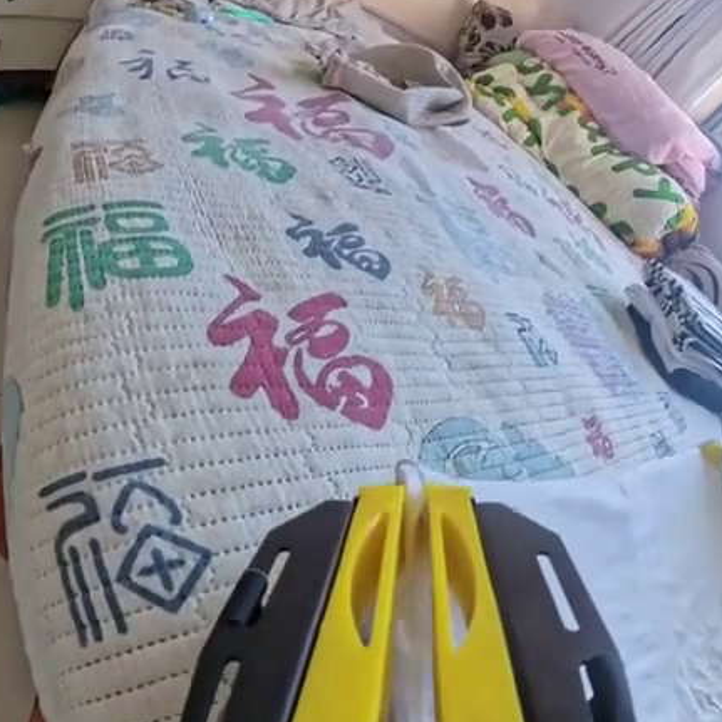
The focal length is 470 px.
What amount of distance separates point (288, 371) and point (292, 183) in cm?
23.8

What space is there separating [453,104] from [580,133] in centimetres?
83.9

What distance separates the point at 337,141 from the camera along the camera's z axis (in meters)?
0.55

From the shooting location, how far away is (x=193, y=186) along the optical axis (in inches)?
14.08

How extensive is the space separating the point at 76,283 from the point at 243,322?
10.2cm

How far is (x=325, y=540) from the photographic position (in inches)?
3.76

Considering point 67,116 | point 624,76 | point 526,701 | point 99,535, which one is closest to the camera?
point 526,701

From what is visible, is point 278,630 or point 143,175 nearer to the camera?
point 278,630

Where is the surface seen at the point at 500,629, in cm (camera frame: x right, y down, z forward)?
(2.4, 4.6, 7.0)

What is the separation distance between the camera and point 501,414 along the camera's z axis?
34.9 cm

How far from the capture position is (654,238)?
1.26 m

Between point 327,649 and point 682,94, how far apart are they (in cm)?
233.4

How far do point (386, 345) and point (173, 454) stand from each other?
0.17 m

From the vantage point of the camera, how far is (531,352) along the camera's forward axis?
1.404ft

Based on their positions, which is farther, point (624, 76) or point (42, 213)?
point (624, 76)

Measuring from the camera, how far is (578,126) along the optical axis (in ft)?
4.55

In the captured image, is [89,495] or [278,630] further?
[89,495]

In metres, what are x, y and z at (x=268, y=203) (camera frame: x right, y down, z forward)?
(-0.077, -0.133, 0.388)

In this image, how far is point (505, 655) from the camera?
64 mm

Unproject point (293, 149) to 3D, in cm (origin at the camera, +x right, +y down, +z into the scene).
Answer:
(-7.3, -22.6, 48.7)

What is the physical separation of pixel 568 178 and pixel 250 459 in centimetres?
148.0

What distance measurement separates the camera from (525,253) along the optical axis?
629 millimetres

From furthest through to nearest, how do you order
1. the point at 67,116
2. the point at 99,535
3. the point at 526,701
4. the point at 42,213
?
the point at 67,116, the point at 42,213, the point at 99,535, the point at 526,701
